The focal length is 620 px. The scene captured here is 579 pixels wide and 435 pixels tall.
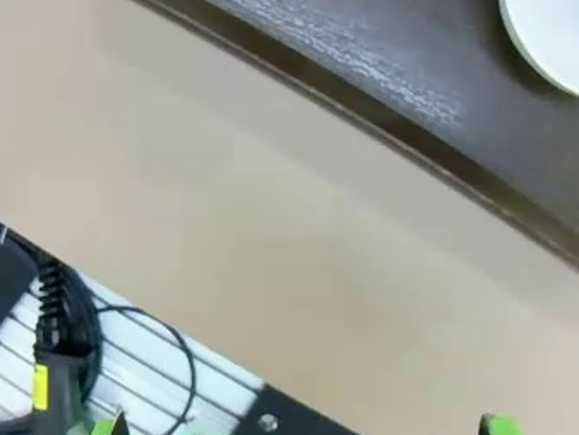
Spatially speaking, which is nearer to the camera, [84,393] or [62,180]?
[62,180]

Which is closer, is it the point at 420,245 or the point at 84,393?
the point at 420,245

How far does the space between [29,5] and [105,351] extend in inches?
12.10

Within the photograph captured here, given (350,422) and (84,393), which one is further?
(84,393)

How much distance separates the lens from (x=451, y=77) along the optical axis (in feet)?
1.13

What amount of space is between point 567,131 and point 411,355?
0.17m

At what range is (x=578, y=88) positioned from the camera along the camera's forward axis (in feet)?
0.98

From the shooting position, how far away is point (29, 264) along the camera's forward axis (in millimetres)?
489

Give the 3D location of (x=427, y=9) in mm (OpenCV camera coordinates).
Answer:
(79, -120, 340)

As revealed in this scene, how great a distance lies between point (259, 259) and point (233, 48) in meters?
0.12

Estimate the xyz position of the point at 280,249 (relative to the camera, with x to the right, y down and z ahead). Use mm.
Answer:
(-5, 18, 363)

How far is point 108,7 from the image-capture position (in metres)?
0.34

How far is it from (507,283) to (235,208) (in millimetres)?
172

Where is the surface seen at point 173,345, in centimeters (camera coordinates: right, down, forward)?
(-10.0, 10.9, 52.2)

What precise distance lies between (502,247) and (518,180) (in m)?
0.04

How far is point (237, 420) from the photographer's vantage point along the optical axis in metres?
0.53

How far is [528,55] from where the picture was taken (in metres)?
0.29

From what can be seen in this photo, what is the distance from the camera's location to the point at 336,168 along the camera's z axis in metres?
0.36

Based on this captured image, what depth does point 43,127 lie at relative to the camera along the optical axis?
353 millimetres

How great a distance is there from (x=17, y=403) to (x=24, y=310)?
0.10 metres

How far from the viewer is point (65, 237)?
36.2 centimetres
